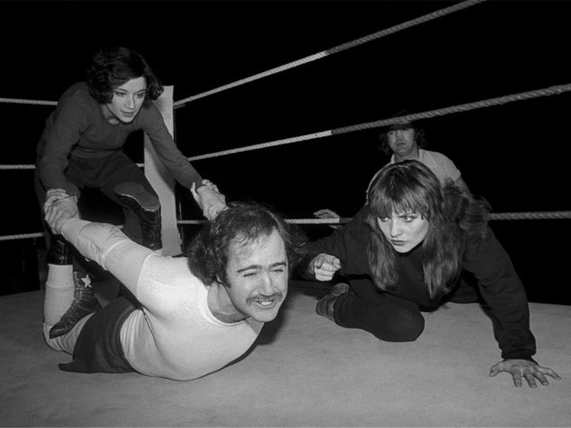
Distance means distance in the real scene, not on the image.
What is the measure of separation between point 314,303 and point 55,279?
82 centimetres

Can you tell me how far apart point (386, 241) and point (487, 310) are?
48 cm

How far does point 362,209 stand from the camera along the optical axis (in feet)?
4.52

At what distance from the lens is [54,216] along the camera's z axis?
125 centimetres

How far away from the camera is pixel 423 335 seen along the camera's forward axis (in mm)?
1334

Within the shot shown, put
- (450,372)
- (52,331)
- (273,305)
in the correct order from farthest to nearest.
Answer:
(52,331) > (450,372) > (273,305)

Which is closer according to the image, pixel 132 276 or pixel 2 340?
pixel 132 276

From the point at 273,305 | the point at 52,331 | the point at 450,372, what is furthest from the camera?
the point at 52,331

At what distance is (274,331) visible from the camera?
141cm

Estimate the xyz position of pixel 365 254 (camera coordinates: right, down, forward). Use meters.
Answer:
(0.21, 0.11, 1.32)

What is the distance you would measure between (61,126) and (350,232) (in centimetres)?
86

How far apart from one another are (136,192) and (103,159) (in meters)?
0.21

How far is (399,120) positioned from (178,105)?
1.23 metres

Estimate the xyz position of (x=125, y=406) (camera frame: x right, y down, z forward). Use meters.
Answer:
(-0.31, 0.37, 0.97)

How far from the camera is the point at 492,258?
116 centimetres

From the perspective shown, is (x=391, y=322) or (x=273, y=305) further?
(x=391, y=322)

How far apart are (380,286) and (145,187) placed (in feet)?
2.68

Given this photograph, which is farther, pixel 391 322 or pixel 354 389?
pixel 391 322

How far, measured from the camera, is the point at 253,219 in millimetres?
949

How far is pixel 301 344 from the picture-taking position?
1304 mm

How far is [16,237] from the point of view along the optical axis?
1.98 metres

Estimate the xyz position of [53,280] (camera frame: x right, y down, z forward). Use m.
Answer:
(-0.64, 0.18, 1.37)

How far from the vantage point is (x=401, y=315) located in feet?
4.18
